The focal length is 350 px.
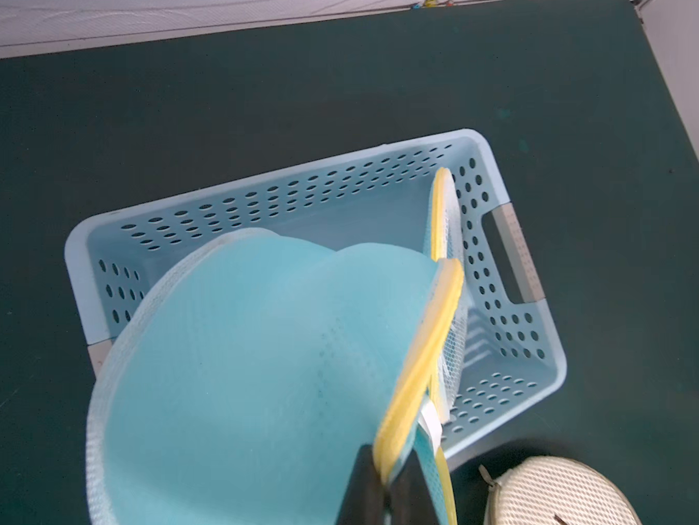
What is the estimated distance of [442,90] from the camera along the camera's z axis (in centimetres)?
38.1

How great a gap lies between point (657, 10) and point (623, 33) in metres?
0.118

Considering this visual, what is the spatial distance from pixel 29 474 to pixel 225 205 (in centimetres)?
21.6

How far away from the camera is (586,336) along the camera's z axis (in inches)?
14.46

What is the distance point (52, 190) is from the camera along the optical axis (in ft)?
0.957

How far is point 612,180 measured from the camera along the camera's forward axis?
1.358 ft

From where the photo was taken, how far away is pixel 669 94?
466 millimetres

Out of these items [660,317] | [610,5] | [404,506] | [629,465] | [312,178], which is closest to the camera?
[404,506]

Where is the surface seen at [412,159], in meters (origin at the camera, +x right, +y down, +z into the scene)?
(0.054, -0.081, 0.289)

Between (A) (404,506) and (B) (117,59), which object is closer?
(A) (404,506)

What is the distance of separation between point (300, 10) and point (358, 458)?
0.409 metres

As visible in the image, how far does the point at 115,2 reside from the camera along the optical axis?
31.1 cm

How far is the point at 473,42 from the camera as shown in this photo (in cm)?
40.3

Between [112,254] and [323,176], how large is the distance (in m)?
0.140

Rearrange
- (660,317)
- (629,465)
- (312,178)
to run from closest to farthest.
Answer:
(312,178) → (629,465) → (660,317)

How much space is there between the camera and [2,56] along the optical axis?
30.6cm

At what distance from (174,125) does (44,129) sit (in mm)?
89

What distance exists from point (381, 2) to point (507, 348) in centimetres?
37.1

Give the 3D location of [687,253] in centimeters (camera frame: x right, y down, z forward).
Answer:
(45.6, -1.2, 42.1)

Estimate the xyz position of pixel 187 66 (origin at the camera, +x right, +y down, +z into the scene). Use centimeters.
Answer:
(-14.0, -16.2, 32.8)

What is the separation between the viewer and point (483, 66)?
401mm

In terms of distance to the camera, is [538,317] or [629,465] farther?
[629,465]

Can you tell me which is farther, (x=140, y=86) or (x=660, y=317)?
(x=660, y=317)
